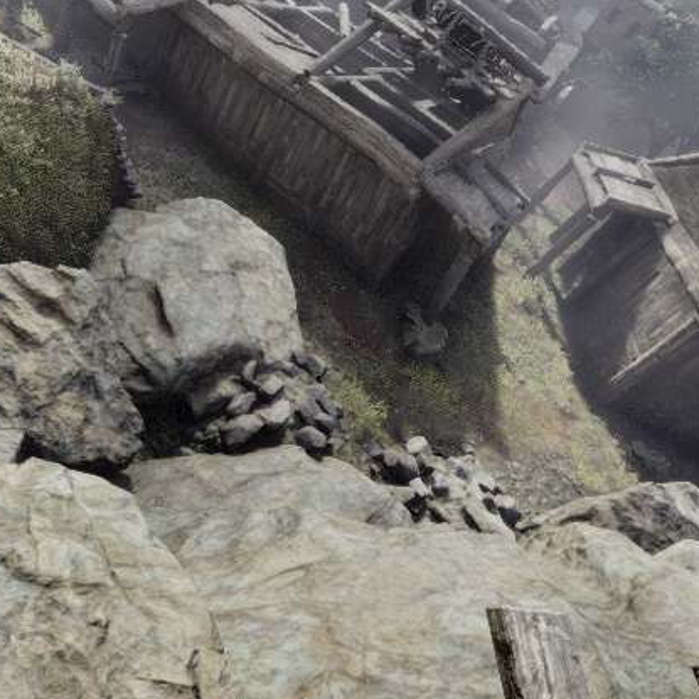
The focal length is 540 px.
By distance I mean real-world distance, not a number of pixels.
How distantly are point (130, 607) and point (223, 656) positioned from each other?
0.93 metres

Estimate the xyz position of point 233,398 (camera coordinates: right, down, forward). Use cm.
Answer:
(-238, 96, 1073)

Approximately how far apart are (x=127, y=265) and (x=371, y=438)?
22.0ft

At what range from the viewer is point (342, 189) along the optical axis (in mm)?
15538

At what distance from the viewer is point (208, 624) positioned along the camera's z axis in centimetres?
491

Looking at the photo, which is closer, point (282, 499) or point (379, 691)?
point (379, 691)

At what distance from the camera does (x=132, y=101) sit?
16323mm

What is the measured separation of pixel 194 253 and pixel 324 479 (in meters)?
5.80

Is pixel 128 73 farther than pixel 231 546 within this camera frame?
Yes

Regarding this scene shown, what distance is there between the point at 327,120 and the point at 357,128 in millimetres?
953

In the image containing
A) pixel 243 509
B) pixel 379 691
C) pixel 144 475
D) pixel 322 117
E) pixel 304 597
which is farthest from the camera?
pixel 322 117

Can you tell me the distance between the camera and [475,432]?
14.7 m

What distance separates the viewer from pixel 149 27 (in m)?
16.4

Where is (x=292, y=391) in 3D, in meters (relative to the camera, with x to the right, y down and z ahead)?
(-1.30, 0.90, 11.77)

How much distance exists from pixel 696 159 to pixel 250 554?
19787 millimetres

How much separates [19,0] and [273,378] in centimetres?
1543

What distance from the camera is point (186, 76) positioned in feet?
54.2

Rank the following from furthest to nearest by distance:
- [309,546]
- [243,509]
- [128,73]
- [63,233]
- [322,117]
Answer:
[128,73] > [322,117] > [63,233] > [243,509] > [309,546]

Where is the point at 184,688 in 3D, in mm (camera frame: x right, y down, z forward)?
(-1351, 2718, 4398)

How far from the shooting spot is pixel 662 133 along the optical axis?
30.5 meters

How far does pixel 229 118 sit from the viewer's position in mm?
16435

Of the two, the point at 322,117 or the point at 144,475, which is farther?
the point at 322,117

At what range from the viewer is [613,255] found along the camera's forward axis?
67.6 feet
